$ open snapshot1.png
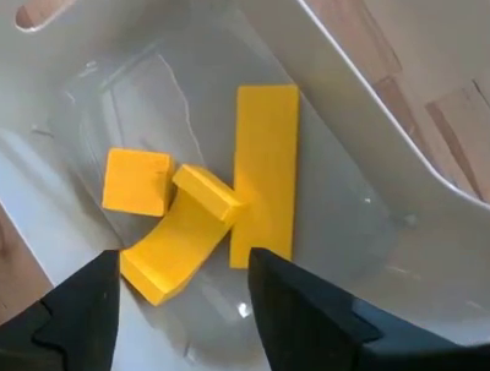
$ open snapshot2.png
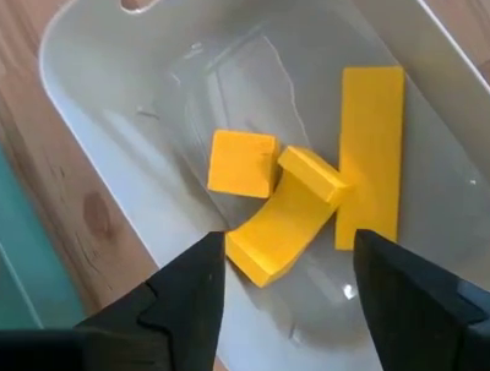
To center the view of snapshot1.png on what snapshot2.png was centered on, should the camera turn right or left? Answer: left
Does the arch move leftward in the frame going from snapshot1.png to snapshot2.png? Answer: no
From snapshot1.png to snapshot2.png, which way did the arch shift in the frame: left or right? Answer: right
